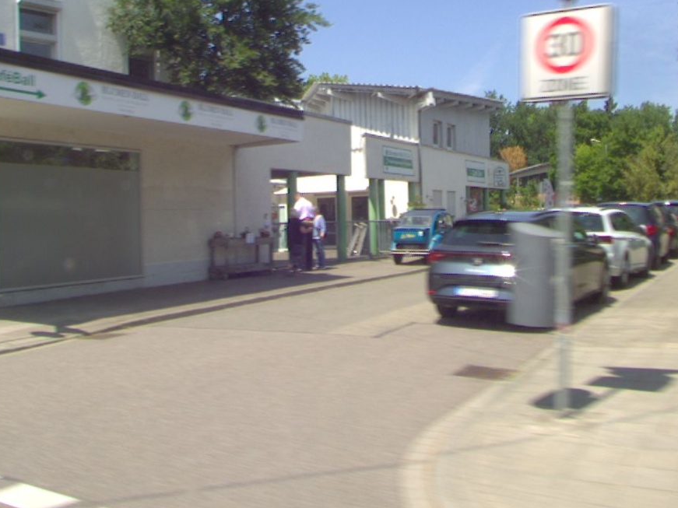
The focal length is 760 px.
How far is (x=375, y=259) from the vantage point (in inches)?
992

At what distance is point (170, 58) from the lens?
65.4ft

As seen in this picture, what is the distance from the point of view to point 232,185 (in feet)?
59.1

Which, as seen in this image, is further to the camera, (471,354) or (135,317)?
(135,317)

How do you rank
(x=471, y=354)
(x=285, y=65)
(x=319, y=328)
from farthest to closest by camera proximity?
1. (x=285, y=65)
2. (x=319, y=328)
3. (x=471, y=354)

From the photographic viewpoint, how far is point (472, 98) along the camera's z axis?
3564 cm

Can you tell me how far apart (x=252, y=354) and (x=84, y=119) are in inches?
255

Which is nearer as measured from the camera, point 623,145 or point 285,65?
point 285,65

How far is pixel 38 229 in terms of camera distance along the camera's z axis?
511 inches

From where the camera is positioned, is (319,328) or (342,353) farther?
(319,328)

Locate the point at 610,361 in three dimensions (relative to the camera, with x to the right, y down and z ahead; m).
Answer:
(2.50, 0.95, 7.26)

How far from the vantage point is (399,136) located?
3254cm

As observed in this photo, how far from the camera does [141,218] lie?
15.2m

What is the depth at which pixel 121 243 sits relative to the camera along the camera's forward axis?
48.6ft

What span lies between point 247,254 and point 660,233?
995cm

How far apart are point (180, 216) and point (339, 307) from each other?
215 inches

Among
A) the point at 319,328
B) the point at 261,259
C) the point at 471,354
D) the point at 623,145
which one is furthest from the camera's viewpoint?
the point at 623,145

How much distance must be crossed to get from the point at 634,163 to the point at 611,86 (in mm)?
52623

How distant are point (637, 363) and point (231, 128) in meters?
9.18

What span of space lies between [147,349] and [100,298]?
17.7 ft

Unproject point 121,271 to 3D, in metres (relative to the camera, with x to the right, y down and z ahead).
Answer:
(-4.25, 0.31, 14.73)

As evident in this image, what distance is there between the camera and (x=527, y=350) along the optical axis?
8521 millimetres

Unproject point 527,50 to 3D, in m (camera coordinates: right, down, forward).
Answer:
(1.34, -1.40, 5.48)
